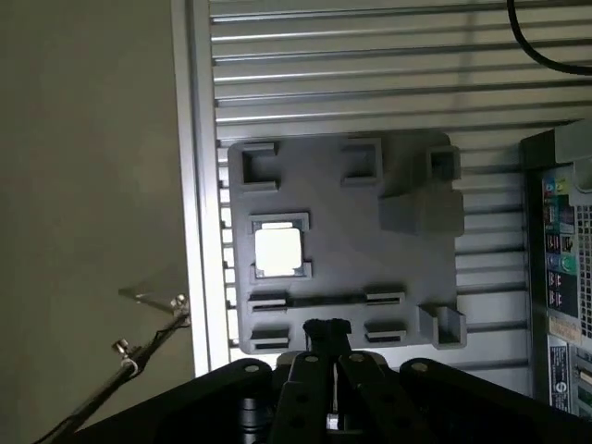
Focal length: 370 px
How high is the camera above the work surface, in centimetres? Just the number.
36.0
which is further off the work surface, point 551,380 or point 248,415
point 248,415
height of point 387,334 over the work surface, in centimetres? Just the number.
3.1
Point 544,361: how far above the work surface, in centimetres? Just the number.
1.5
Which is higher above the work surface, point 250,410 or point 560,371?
point 250,410
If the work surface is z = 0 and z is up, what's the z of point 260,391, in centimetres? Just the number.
26.0
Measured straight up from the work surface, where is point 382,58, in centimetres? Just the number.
0.0
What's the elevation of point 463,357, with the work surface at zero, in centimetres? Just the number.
0.0
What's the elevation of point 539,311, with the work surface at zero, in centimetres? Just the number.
1.6
